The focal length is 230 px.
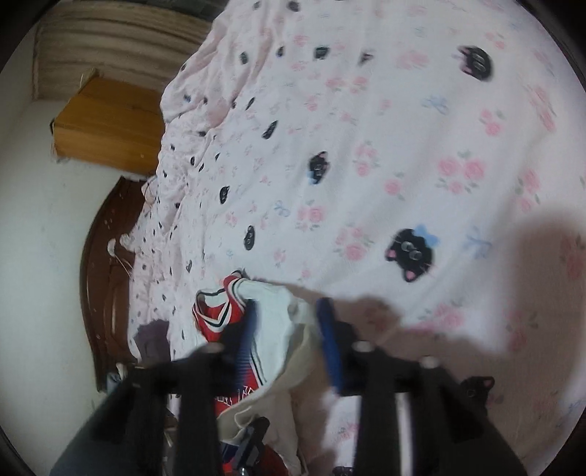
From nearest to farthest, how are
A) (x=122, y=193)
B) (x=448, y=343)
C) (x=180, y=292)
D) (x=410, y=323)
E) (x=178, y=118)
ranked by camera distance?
(x=448, y=343) < (x=410, y=323) < (x=180, y=292) < (x=178, y=118) < (x=122, y=193)

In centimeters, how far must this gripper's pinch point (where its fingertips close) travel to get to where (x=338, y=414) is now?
9.3

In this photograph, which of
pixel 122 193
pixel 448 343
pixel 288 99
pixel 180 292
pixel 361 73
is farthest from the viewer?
pixel 122 193

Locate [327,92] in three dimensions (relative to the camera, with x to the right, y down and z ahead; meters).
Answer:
(0.042, -0.166, 0.197)

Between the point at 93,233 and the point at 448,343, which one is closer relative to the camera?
the point at 448,343

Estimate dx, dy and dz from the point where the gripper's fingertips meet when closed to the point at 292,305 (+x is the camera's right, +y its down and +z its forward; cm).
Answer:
(0.2, 0.2, 2.4)

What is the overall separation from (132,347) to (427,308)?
1.46m

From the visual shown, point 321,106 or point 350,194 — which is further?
point 321,106

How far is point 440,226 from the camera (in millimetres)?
105

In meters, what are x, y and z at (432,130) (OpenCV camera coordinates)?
(0.091, -0.075, 0.108)

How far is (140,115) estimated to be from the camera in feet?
4.28

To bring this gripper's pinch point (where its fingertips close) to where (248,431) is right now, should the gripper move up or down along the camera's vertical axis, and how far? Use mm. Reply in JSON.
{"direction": "down", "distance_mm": 78}

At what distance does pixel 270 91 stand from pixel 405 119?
0.894 feet

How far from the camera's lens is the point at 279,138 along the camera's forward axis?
0.26 metres

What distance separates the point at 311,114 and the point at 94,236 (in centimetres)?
184.7

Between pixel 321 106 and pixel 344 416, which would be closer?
pixel 344 416

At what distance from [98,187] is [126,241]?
2.008 ft

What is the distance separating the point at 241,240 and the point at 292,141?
139mm

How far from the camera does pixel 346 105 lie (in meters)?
0.17

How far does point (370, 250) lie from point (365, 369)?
8.5cm

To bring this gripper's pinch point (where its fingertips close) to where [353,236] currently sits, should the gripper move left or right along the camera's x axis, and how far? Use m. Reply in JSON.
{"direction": "right", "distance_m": 0.044}

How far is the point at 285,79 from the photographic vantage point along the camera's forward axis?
0.901 feet

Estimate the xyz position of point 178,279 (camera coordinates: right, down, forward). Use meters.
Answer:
(-0.306, 0.087, 0.577)

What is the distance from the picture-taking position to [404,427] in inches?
3.55

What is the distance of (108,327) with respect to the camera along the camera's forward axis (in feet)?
3.83

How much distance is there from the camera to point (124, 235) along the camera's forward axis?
1.38 metres

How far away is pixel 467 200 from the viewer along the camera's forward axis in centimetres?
9.2
